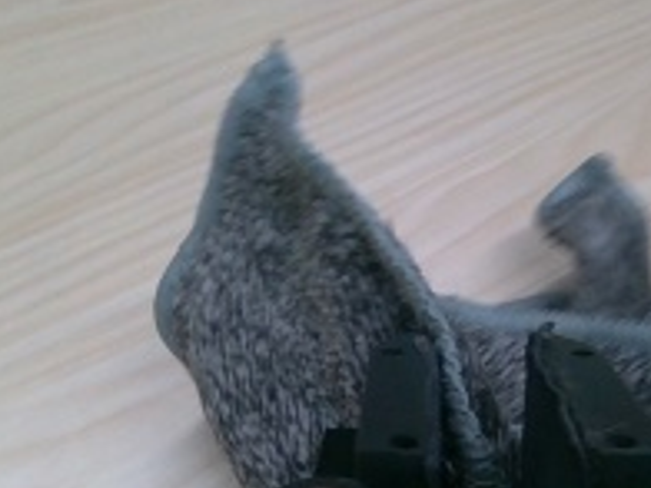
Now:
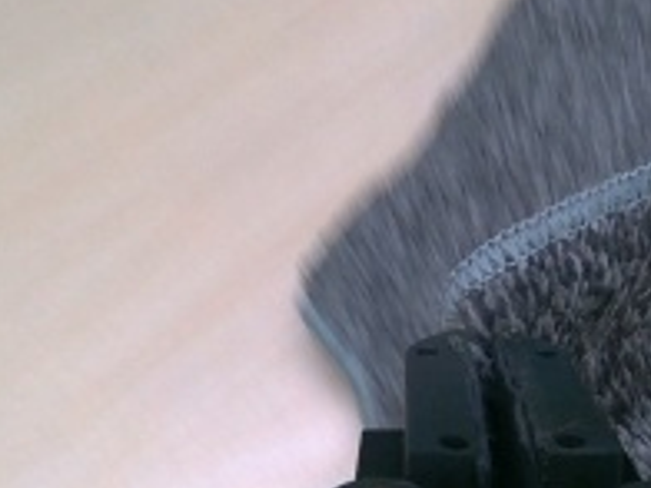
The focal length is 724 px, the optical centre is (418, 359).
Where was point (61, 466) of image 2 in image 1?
out of view
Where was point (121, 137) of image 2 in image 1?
out of view
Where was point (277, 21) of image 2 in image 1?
out of view
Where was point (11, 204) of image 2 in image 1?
out of view
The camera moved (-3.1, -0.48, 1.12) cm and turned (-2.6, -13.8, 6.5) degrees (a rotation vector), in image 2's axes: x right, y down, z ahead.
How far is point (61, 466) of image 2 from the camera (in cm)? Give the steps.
In image 1: out of view, so can't triangulate
Depth by eye ≈ 19.4 cm
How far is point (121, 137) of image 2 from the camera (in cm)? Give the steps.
In image 1: out of view, so can't triangulate
Depth by eye ≈ 26.6 cm
